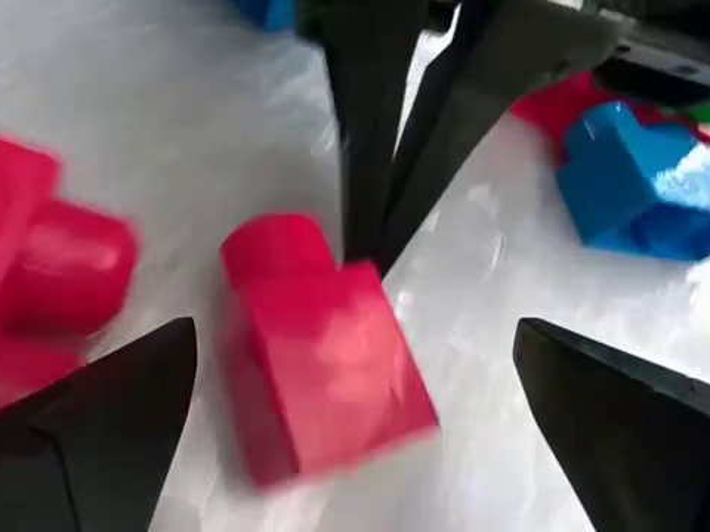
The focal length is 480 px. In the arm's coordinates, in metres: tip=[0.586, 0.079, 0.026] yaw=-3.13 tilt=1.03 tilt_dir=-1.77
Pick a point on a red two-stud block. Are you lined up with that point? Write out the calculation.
Red two-stud block: pixel (332, 401)
Where the gripper would land if lowered straight down: (356, 349)
Error right in the picture ~ -0.011 m
Error up in the picture ~ -0.018 m
Picture right, in the arm's axes = (cos(yaw), sin(yaw)) = (cos(-3.13), sin(-3.13)) = (-1.000, -0.012)
Picture up, in the arm's axes = (-sin(yaw), cos(yaw)) = (0.012, -1.000)
Move = error right * picture right + error up * picture up = -0.011 * (-1.000, -0.012) + (-0.018) * (0.012, -1.000) = (0.011, 0.018) m
New position = tip + move = (0.586, 0.079) + (0.011, 0.018) = (0.597, 0.097) m
Distance to move = sqrt(0.011**2 + 0.018**2) = 0.021 m
Lined up (within 0.02 m)? 0.021 >= 0.02, so no
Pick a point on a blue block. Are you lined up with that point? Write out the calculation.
Blue block: pixel (657, 189)
Where the gripper would land if lowered straight down: (356, 349)
Error right in the picture ~ 0.110 m
Error up in the picture ~ 0.070 m
Picture right, in the arm's axes = (cos(yaw), sin(yaw)) = (cos(-3.13), sin(-3.13)) = (-1.000, -0.012)
Picture up, in the arm's axes = (-sin(yaw), cos(yaw)) = (0.012, -1.000)
Move = error right * picture right + error up * picture up = 0.110 * (-1.000, -0.012) + 0.070 * (0.012, -1.000) = (-0.109, -0.071) m
New position = tip + move = (0.586, 0.079) + (-0.109, -0.071) = (0.477, 0.008) m
Distance to move = sqrt((-0.109)**2 + (-0.071)**2) = 0.130 m
Lined up (within 0.02 m)? 0.130 >= 0.02, so no
